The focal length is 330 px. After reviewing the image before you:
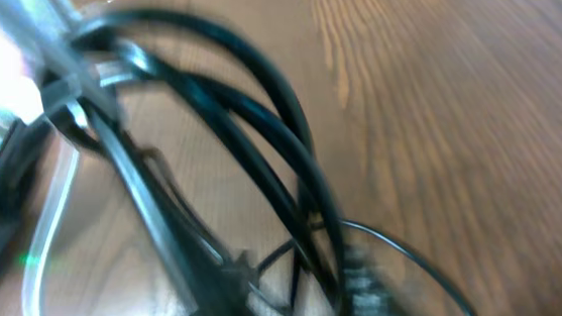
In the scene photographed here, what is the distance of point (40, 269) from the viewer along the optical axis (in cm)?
32.4

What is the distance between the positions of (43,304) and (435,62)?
16.68 inches

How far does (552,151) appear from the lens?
0.221 metres

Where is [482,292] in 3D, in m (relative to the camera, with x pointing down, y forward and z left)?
(0.080, 0.189, -0.120)

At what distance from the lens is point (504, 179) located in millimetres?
222

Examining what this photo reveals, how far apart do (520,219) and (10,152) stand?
54.1 centimetres

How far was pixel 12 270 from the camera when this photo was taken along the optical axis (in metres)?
0.336

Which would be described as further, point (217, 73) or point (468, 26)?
point (217, 73)

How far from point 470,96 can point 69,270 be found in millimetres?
395

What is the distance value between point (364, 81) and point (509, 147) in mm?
139

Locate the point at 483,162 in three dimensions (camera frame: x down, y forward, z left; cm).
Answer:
(0.3, 23.4, -14.8)

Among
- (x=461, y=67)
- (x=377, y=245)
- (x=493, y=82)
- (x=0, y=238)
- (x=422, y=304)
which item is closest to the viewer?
(x=422, y=304)

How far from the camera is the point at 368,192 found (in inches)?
9.89

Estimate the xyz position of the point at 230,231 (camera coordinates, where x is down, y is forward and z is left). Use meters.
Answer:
(0.062, 0.274, 0.042)

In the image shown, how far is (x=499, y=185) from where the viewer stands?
22.0 centimetres

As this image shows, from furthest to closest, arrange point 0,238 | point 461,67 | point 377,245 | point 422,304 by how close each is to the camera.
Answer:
point 0,238 → point 461,67 → point 377,245 → point 422,304

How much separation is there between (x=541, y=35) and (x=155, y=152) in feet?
1.284

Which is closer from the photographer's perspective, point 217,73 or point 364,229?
point 364,229

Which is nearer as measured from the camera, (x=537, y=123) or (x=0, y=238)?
(x=537, y=123)

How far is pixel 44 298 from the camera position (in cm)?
30.2

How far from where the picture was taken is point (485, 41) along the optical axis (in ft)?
0.978

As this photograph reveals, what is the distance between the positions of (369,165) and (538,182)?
0.374 ft

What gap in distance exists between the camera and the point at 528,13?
0.301 m
